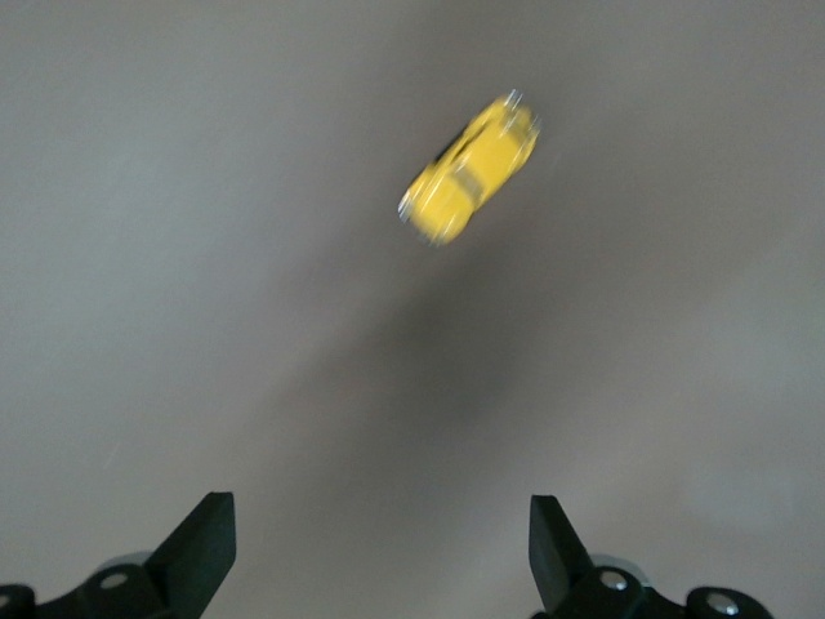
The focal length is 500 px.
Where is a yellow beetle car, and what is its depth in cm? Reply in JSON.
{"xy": [491, 148], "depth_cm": 33.6}
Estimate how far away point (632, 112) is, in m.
0.394
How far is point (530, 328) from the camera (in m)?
0.410
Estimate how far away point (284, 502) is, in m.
0.386
